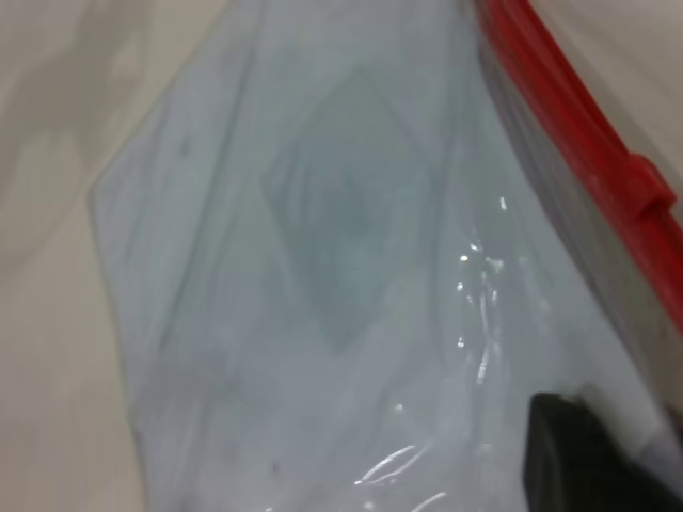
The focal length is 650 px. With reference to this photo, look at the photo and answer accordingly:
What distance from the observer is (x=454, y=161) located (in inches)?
8.16

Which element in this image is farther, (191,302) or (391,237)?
(191,302)

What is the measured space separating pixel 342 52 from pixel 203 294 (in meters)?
0.116

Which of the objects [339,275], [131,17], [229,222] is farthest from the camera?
[131,17]

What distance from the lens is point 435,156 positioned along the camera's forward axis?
0.213 meters

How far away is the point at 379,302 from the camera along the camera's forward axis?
214 millimetres

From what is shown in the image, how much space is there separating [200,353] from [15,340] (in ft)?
0.632

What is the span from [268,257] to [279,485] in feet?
0.281

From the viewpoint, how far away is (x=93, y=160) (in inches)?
15.45

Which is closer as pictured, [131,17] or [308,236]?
[308,236]

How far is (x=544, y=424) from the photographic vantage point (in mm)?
112

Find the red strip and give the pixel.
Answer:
(576, 118)

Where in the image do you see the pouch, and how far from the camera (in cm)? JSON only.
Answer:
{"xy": [321, 268], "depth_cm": 23.5}

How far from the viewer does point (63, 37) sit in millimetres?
481

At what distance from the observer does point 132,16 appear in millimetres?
406

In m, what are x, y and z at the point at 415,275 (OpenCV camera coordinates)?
(0.025, 0.005, 0.206)

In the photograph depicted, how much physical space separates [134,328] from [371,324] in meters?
0.145

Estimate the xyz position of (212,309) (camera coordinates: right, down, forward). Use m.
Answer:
(-0.052, 0.020, 0.273)

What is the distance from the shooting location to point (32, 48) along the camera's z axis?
0.520m
